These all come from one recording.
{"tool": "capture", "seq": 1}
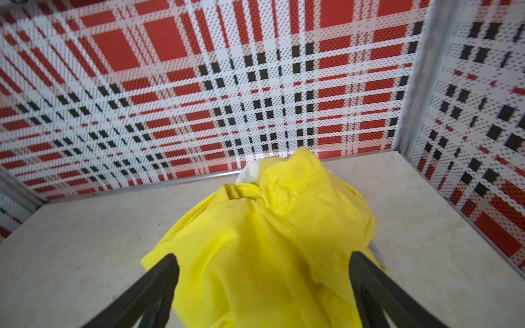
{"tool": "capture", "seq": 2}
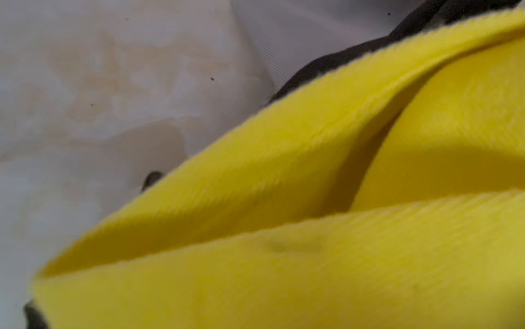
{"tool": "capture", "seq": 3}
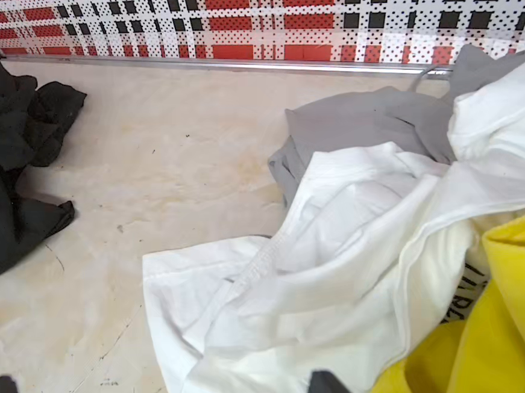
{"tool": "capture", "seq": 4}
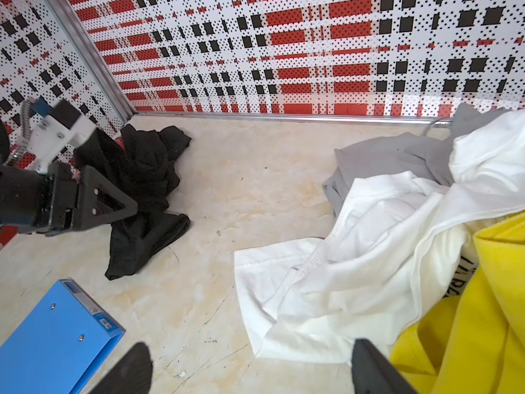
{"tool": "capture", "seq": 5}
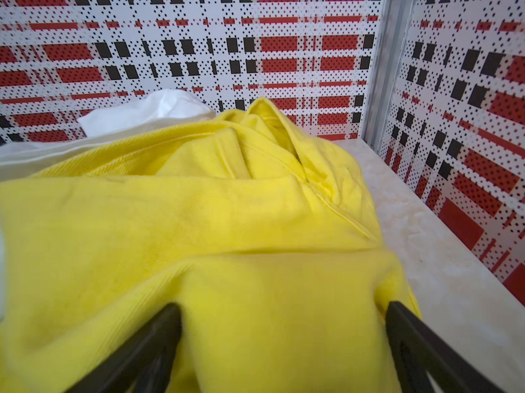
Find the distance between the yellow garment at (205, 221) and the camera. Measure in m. 0.119 m
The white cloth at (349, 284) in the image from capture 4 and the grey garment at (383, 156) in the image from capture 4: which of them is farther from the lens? The grey garment
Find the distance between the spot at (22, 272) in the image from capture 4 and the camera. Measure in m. 0.492 m
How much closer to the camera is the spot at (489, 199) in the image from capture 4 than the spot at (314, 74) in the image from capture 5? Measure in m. 0.215 m
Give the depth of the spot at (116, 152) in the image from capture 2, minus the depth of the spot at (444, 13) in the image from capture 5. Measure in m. -0.104 m
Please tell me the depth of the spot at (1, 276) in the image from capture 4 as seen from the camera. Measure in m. 0.499 m
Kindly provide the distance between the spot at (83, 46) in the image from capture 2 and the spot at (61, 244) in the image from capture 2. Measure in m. 0.085 m
